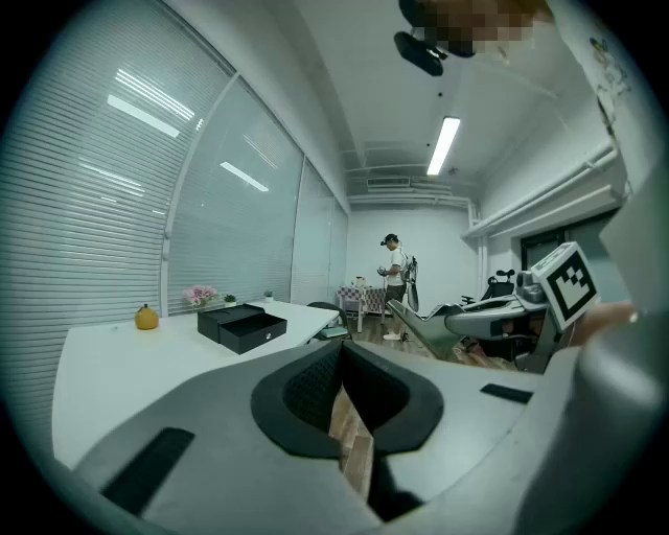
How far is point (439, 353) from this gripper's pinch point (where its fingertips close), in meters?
0.161

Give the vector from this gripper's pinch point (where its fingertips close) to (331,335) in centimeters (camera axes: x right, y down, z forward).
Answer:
(-6.1, 67.2, 143.1)

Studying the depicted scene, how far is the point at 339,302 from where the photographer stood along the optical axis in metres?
3.221

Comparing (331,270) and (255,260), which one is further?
(331,270)

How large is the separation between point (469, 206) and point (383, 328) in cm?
373.6

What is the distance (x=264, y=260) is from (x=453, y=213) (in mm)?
4606

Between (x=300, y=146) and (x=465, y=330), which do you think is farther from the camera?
(x=300, y=146)

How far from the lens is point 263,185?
1.092 meters

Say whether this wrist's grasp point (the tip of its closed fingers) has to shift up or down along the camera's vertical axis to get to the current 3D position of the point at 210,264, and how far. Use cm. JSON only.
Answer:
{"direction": "up", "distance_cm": 5.8}

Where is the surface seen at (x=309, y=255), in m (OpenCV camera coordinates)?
(-0.348, -0.131, 2.000)

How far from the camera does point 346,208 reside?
374.4 centimetres

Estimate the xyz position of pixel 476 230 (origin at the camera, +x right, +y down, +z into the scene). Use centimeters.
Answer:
(319.4, -81.2, 288.8)

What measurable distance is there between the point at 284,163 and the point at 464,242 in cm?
439.9

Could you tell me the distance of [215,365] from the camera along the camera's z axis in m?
0.303

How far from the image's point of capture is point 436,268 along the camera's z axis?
3566mm

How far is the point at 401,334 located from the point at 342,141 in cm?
388.5

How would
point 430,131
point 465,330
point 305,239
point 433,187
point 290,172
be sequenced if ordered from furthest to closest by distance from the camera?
point 433,187, point 430,131, point 305,239, point 290,172, point 465,330

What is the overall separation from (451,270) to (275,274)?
13.228 feet

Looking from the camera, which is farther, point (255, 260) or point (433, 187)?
point (433, 187)

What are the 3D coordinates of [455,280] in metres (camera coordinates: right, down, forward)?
(2.974, 0.377, 3.424)

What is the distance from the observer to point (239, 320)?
50.7 centimetres

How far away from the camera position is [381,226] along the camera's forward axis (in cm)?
398.8

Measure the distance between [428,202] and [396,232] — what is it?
1119mm

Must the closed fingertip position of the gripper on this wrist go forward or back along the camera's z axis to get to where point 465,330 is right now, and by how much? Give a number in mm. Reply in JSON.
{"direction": "forward", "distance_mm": 39}

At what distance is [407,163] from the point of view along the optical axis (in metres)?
3.082

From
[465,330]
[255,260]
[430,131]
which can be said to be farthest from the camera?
[430,131]

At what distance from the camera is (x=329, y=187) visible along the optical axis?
254.9 cm
